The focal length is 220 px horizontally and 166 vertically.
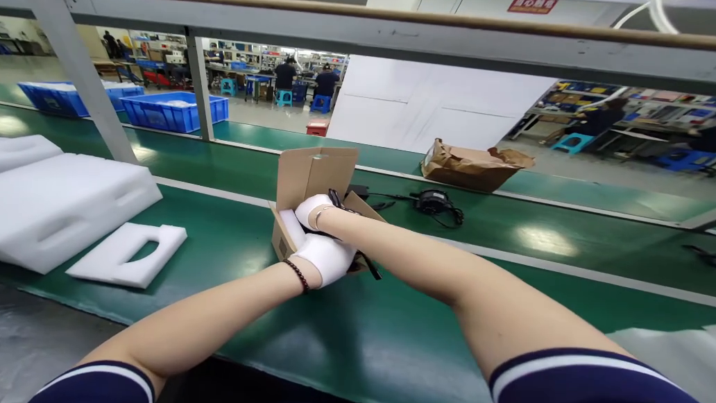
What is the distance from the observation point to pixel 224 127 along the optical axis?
120.4cm

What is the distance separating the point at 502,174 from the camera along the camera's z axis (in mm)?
1042

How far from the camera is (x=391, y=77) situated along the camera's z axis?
1583mm

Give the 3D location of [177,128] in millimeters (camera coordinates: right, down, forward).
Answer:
(-892, -482, 832)

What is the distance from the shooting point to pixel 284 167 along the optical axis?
0.350m

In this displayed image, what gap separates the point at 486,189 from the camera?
108.2 cm

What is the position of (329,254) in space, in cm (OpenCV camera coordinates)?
(-4.2, 9.7, 31.4)

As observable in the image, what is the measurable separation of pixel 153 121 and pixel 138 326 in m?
1.205

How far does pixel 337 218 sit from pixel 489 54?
0.408 meters

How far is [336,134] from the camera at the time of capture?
193.6 cm

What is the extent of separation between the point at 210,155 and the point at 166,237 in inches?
29.36

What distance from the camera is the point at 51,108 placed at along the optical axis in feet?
2.120

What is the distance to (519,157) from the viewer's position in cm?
112.6

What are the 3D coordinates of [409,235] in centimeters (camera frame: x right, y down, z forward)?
(5.6, 5.3, 30.3)

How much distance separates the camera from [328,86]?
4.276m

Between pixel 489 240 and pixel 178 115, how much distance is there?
137.5 cm
